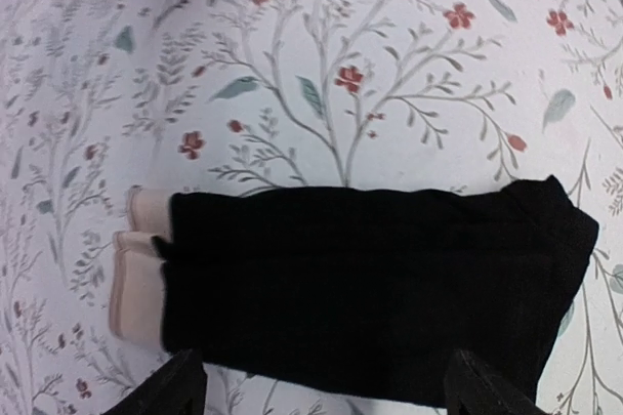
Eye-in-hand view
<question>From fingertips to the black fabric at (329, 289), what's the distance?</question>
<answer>Roughly 0.054 metres</answer>
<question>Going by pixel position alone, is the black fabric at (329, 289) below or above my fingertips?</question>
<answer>Above</answer>
